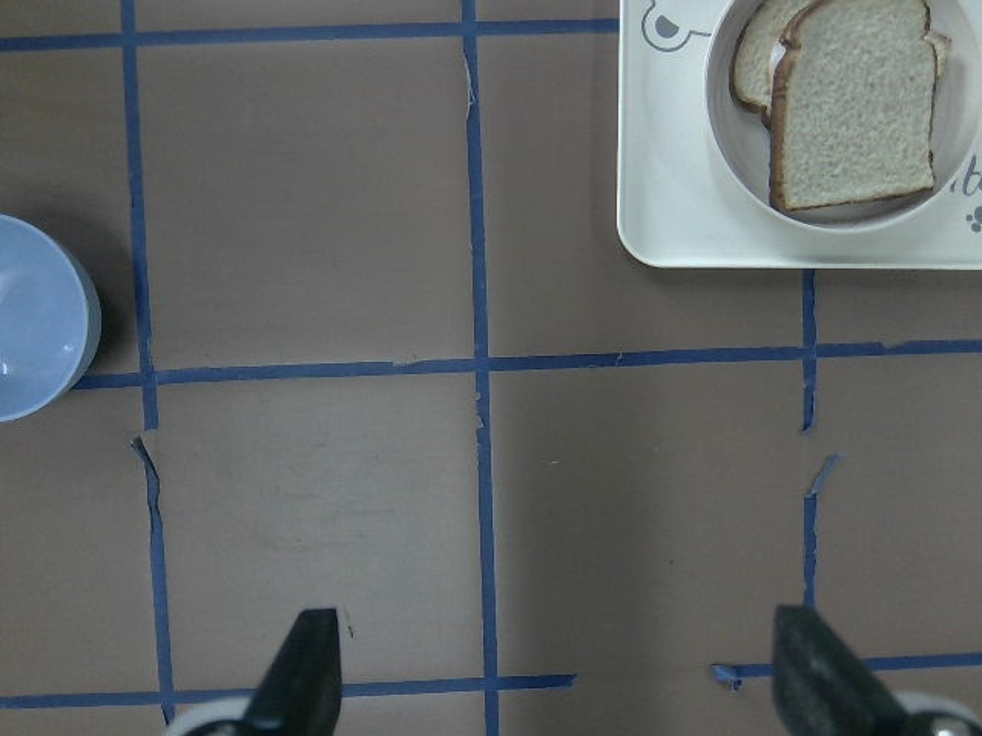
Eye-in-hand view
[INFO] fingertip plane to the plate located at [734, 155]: 38 centimeters.
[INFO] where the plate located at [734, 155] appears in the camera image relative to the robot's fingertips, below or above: Above.
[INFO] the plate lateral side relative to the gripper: Right.
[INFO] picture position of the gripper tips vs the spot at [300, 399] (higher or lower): Lower.
